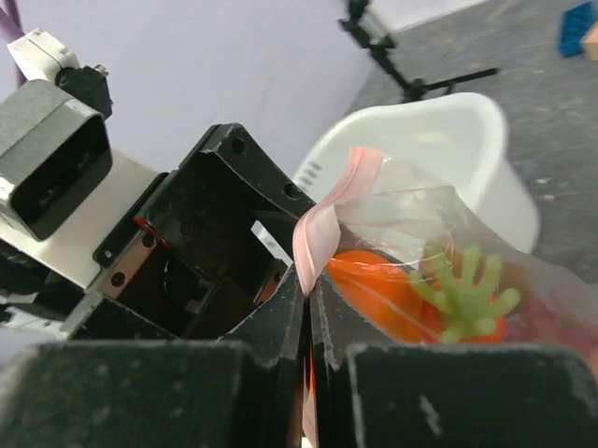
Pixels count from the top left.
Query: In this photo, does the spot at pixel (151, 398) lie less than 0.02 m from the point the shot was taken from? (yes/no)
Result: no
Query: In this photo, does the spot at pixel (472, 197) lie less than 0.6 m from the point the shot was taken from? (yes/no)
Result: yes
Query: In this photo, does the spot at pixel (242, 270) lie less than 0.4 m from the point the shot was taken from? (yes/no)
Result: yes
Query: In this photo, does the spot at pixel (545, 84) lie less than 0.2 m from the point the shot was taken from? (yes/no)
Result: no
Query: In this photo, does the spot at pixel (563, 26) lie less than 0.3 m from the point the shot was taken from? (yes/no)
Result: no
